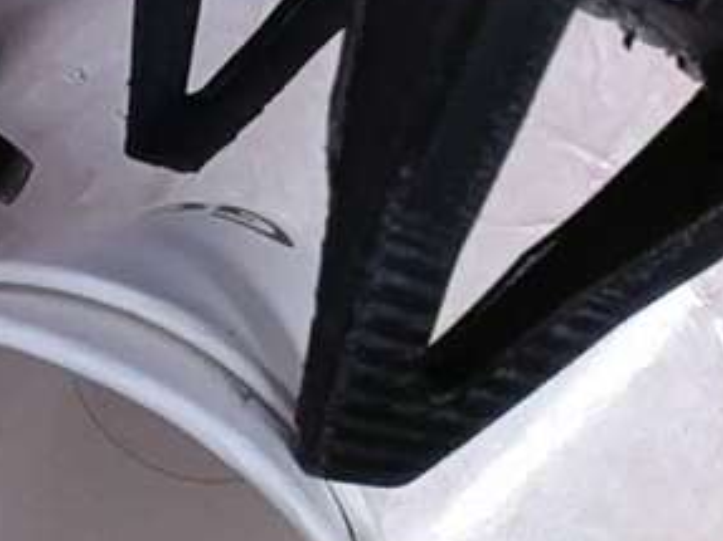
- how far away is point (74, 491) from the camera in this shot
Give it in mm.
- 167 mm
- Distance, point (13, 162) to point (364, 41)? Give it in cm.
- 17.5 cm
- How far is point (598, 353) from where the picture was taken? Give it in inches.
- 12.4 in
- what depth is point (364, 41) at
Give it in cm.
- 7.2 cm
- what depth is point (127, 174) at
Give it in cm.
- 28.8 cm
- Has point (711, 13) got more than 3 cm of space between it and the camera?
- yes
